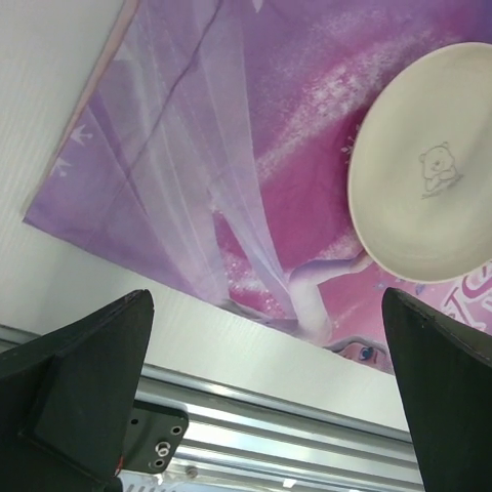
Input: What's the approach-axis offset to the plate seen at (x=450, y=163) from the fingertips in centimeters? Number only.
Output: 21
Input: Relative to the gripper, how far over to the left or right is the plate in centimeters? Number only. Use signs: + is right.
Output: +16
